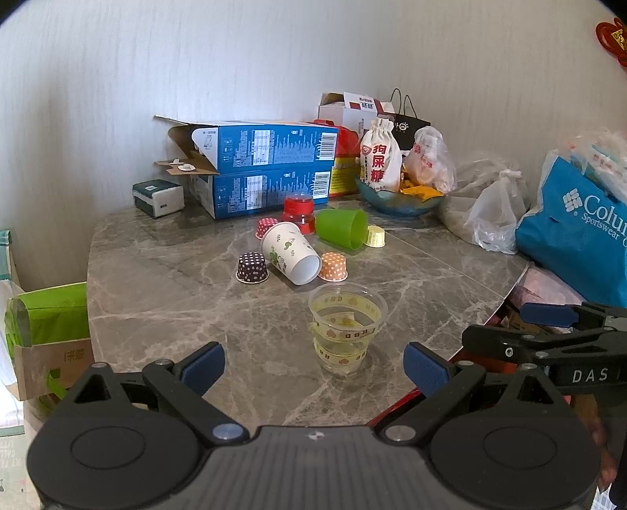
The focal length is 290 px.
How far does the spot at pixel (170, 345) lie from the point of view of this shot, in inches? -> 11.9 in
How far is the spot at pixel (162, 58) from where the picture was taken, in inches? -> 20.5 in
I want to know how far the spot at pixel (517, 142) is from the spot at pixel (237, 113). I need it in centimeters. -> 91.0 cm
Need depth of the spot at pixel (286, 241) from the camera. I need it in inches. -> 16.4 in
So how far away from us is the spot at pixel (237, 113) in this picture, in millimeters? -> 740 mm
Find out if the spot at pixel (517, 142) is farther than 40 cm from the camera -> yep
